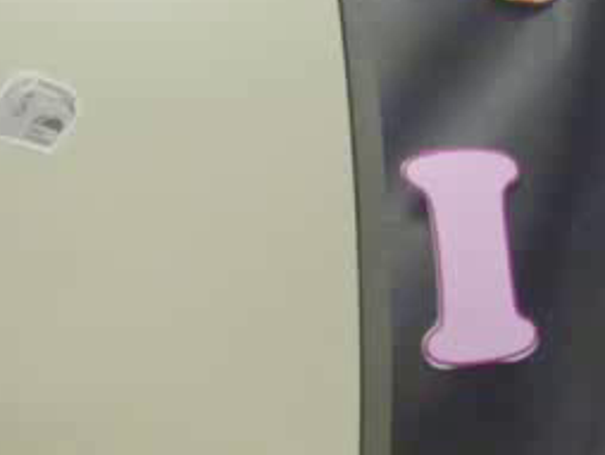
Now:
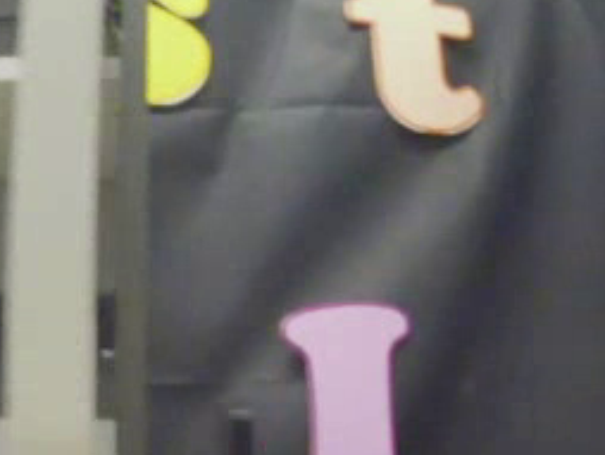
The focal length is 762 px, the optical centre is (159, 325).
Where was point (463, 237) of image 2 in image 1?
[559, 94]
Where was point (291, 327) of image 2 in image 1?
[412, 169]
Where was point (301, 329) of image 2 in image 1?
[421, 171]
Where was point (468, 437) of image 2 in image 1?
[578, 283]
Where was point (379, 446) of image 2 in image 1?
[500, 286]
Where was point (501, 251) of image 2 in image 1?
[594, 111]
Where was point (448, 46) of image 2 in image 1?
out of view
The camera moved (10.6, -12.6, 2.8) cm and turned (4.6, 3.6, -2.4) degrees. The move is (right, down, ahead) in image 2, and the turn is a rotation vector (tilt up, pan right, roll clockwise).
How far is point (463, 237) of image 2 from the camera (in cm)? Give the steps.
Same point in image 1: (559, 94)
Lens distortion: too large to triangulate
Depth by eye ~ 90.4 cm
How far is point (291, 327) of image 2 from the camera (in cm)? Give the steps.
Same point in image 1: (412, 169)
Lens distortion: too large to triangulate
Depth by eye ~ 89.5 cm
